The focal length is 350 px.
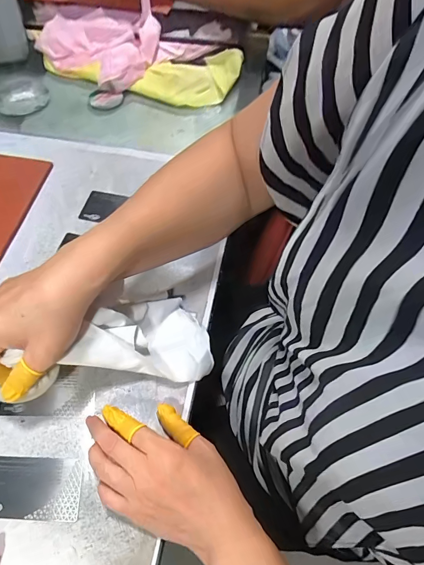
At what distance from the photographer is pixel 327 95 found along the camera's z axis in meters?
0.271

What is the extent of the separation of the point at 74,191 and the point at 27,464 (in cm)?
34.0

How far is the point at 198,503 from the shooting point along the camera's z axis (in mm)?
217

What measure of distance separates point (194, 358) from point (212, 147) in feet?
0.575

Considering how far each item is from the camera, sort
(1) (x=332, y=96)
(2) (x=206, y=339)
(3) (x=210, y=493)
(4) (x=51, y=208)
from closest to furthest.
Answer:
(3) (x=210, y=493)
(1) (x=332, y=96)
(2) (x=206, y=339)
(4) (x=51, y=208)

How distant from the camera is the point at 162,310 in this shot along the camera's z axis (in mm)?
348

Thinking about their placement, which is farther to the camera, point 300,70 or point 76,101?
point 76,101

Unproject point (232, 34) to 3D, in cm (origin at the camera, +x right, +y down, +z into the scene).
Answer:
(1.1, -36.3, 71.2)

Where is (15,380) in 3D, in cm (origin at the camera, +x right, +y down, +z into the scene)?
(-15.0, 7.4, 23.5)

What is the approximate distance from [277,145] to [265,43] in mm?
541

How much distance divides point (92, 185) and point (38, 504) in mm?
385

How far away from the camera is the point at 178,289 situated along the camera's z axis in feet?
1.257

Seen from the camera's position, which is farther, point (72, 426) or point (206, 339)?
point (206, 339)

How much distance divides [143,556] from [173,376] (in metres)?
0.149

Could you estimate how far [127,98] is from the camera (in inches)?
23.64

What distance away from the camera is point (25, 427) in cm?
26.6

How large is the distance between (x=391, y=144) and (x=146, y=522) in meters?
0.260

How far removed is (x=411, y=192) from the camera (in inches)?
7.73

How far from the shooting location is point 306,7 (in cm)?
66.6

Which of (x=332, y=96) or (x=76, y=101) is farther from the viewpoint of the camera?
(x=76, y=101)

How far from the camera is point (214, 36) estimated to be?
691 millimetres

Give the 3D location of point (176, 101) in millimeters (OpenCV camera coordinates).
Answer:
(-65, -238, 600)

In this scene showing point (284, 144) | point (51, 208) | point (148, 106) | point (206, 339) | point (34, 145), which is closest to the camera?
point (284, 144)
